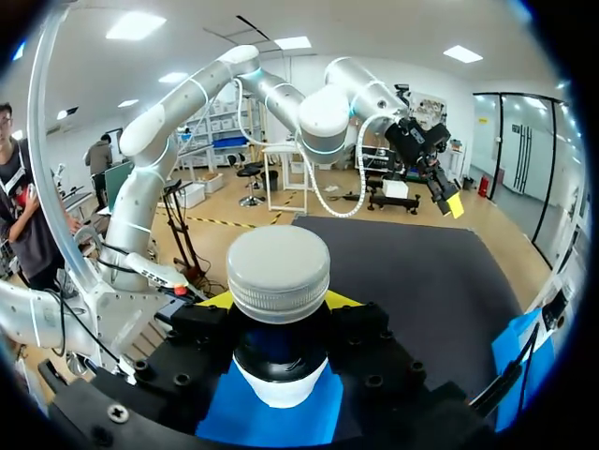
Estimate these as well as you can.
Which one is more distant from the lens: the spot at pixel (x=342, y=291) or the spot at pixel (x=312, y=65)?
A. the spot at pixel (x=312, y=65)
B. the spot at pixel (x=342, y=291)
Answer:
A
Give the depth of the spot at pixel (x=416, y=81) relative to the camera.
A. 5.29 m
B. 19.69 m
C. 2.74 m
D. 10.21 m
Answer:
C
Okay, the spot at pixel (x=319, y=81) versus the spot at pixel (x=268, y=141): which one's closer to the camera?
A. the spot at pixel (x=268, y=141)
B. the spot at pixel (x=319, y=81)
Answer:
B
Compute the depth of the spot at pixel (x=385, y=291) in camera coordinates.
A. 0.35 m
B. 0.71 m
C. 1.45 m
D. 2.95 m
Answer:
A
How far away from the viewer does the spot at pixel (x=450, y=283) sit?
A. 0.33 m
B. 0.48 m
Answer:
A
